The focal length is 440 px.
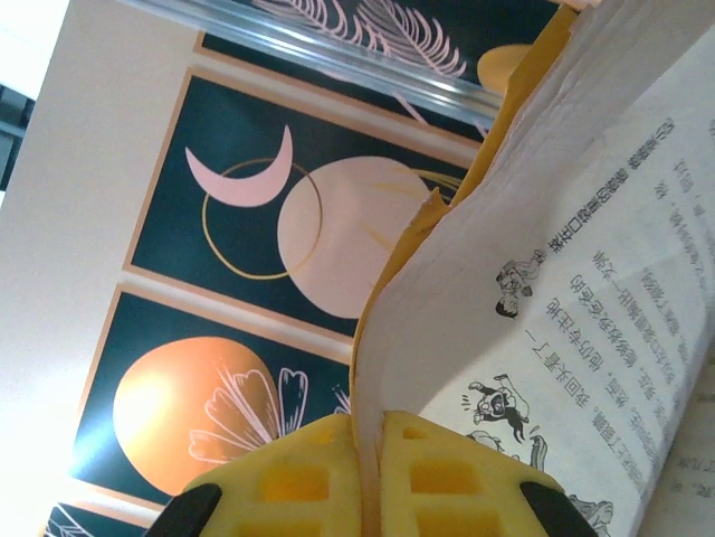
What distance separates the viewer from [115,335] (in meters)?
0.679

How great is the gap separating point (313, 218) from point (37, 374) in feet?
1.614

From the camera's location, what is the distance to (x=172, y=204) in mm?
674

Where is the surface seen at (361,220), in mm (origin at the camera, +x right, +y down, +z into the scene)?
(7, -81, 687)

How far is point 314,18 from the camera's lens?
23.82 inches

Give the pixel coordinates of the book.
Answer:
(559, 280)

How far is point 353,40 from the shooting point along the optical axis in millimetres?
630

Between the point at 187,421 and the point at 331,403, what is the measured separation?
0.228m

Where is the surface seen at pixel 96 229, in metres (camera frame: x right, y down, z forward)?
(-0.399, -0.066, 0.671)

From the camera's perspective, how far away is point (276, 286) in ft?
2.248

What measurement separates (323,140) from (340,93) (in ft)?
0.251

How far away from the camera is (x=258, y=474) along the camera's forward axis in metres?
0.067

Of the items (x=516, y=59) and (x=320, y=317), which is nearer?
(x=516, y=59)

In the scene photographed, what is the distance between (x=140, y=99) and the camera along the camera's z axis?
0.665 m

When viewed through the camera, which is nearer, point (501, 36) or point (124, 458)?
point (501, 36)

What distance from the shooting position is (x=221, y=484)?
63 mm

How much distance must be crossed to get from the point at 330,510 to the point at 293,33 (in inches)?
27.86
